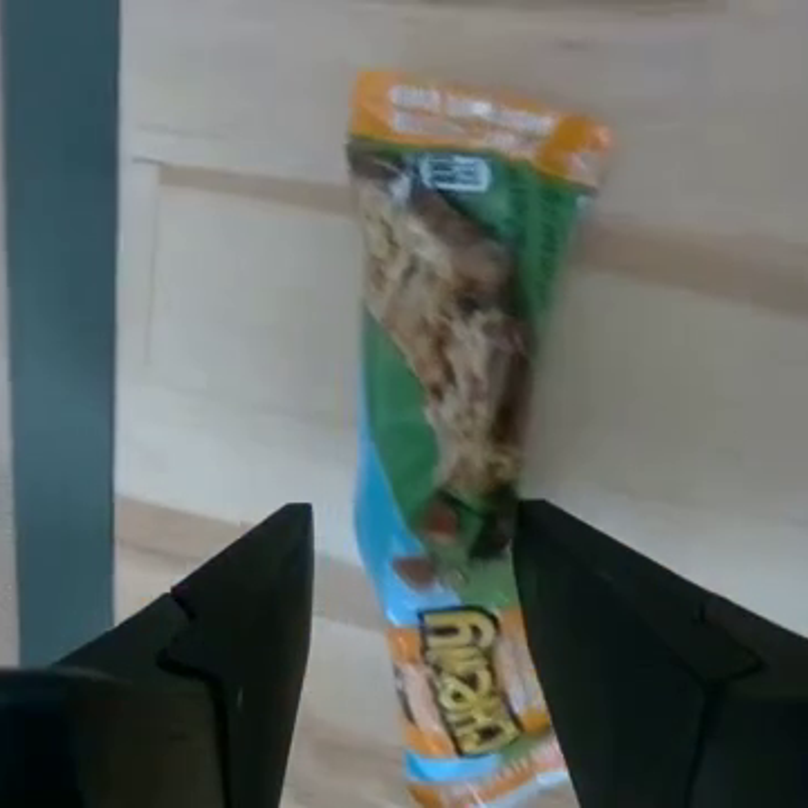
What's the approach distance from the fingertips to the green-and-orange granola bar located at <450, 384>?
approximately 1.2 centimetres
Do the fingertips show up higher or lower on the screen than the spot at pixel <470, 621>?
higher
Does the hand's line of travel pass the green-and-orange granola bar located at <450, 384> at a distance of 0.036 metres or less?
yes
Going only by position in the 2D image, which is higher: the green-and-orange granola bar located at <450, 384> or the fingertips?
the green-and-orange granola bar located at <450, 384>
